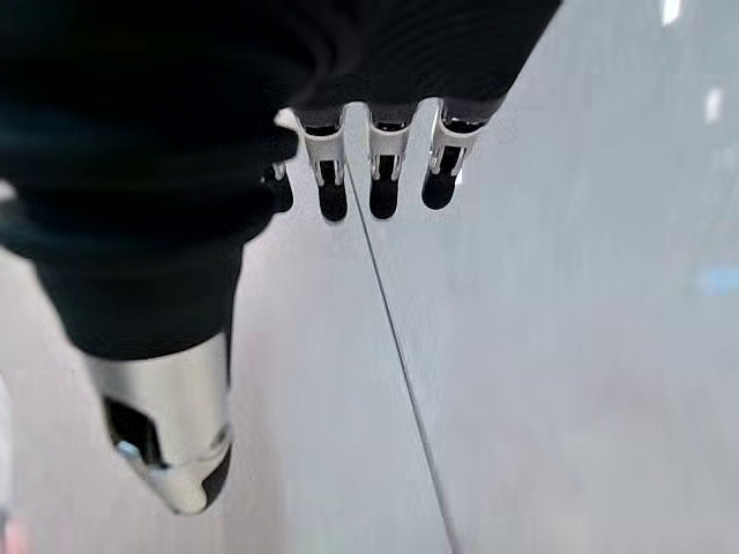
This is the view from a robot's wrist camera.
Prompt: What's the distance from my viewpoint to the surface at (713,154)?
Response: 40.4cm

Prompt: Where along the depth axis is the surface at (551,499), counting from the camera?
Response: 48.3cm

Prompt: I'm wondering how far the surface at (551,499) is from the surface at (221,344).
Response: 56.6cm

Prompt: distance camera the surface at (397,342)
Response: 62.5cm

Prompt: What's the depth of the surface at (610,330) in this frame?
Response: 45.4cm

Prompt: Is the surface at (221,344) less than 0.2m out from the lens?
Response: Yes

